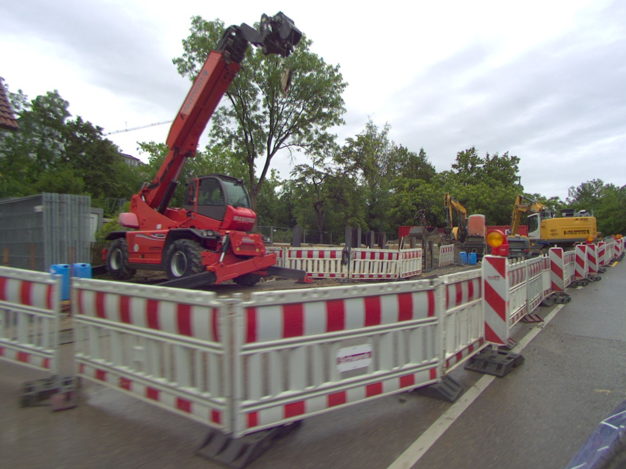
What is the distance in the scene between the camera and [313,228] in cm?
3422

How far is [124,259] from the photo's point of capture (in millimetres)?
10768

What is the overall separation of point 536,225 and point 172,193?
83.2 feet

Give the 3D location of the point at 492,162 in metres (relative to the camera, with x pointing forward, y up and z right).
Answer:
(54.04, 9.56, 24.68)

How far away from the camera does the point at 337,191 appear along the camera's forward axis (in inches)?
1366

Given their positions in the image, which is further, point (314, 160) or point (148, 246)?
point (314, 160)

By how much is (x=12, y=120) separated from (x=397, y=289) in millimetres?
12004

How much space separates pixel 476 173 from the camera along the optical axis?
2033 inches

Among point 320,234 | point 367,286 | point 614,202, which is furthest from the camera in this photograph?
point 614,202

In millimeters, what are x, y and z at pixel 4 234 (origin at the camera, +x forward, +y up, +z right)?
(8772, -1, -7133)

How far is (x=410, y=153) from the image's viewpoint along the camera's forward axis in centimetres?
4927

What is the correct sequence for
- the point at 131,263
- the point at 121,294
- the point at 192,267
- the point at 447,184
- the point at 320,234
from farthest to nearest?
the point at 447,184
the point at 320,234
the point at 131,263
the point at 192,267
the point at 121,294

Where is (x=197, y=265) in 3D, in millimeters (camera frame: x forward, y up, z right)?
(8928, -677, -2688)

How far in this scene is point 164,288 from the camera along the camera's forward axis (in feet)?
25.4

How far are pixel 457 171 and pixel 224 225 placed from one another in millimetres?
46045

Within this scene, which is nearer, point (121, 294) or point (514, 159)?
point (121, 294)

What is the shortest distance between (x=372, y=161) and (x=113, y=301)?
3220 centimetres

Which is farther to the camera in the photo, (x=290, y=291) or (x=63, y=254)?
(x=290, y=291)

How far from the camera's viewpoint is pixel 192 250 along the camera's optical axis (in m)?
8.93

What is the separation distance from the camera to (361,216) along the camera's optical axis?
107ft

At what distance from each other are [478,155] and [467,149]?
172 centimetres

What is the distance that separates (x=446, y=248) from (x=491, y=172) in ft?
127

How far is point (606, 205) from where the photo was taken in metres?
66.5
